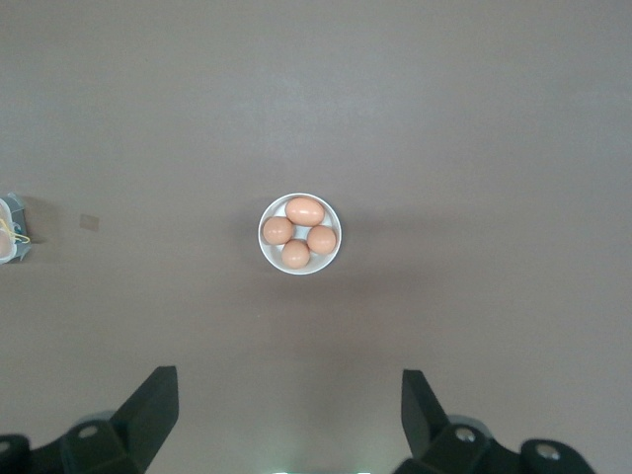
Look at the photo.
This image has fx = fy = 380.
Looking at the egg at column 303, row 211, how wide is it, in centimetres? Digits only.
3.8

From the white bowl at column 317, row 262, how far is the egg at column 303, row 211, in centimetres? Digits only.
7.8

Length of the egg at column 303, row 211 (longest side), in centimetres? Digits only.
5.5

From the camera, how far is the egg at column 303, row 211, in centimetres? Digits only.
54.4

